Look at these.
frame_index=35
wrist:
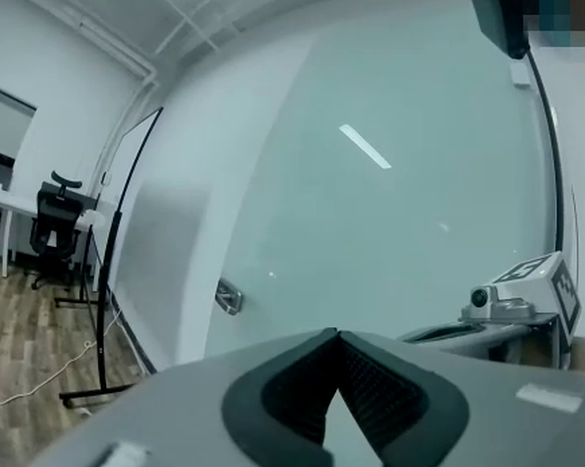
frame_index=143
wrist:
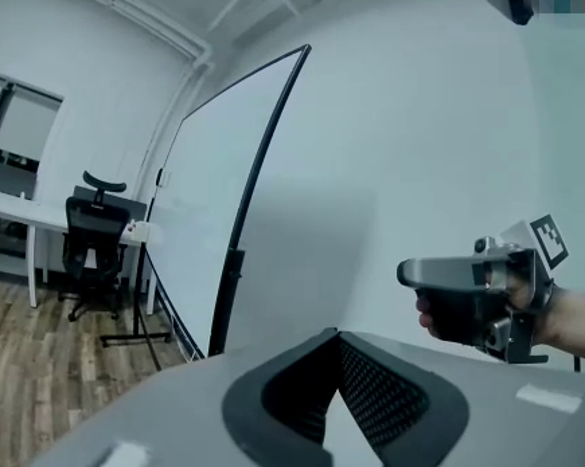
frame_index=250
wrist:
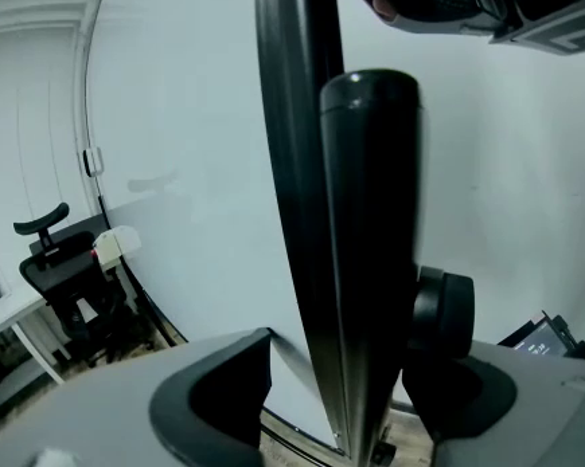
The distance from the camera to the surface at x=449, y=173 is 14 inches.
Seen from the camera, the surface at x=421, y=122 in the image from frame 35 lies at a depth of 18 inches.
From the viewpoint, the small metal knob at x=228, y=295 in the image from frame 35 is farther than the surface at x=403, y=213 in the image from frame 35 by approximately 10 inches.
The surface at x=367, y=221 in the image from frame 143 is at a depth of 28 inches.
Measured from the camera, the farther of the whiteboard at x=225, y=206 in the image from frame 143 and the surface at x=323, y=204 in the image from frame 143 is the surface at x=323, y=204 in the image from frame 143.
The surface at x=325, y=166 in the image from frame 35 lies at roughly 24 inches from the camera.
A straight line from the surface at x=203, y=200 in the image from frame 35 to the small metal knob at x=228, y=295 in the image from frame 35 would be 30 inches long.
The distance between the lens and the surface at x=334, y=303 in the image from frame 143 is 29 inches.
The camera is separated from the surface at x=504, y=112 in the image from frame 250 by 9 inches.
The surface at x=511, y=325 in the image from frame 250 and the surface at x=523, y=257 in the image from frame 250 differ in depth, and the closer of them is the surface at x=523, y=257 in the image from frame 250.
